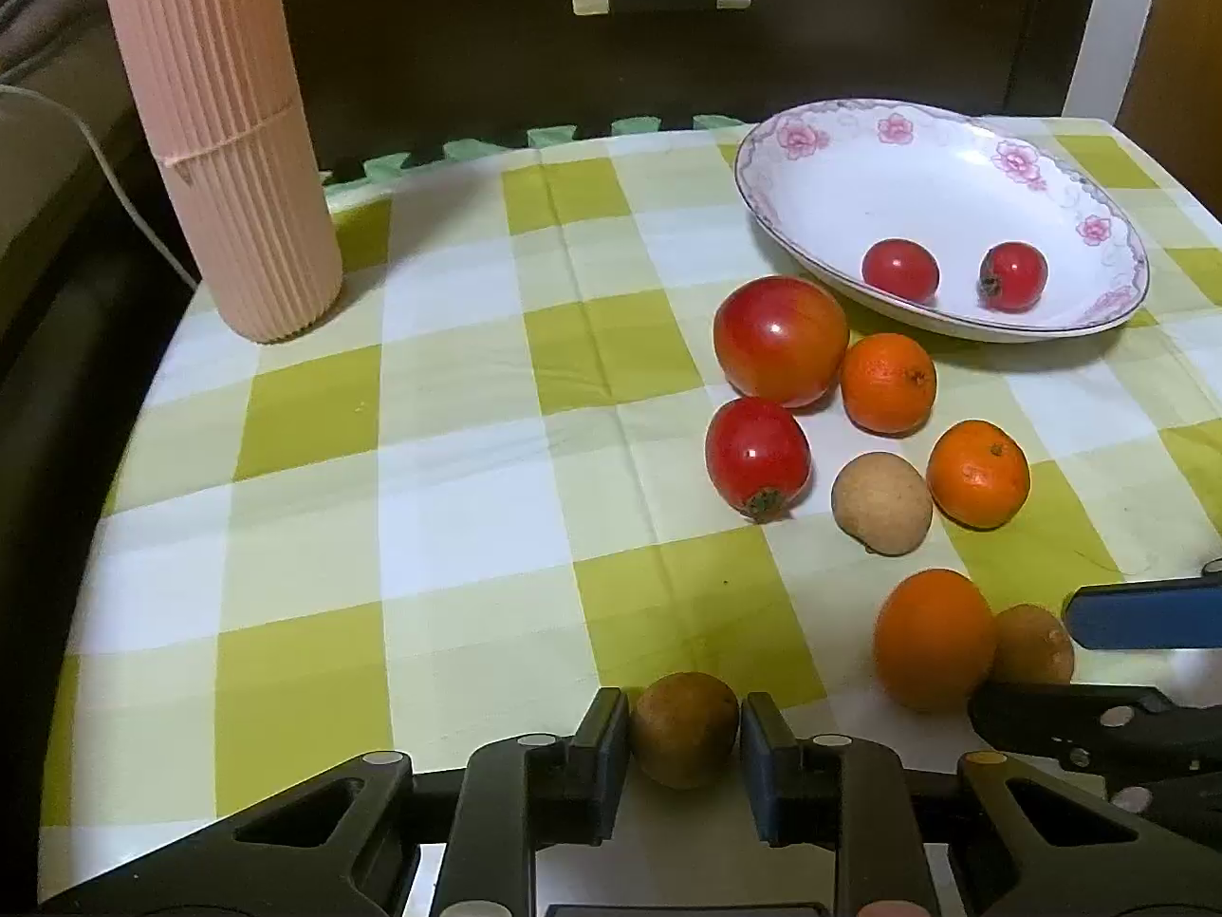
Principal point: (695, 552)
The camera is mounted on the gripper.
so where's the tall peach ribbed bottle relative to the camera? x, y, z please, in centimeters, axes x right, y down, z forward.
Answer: [-14.8, -12.5, 19.0]
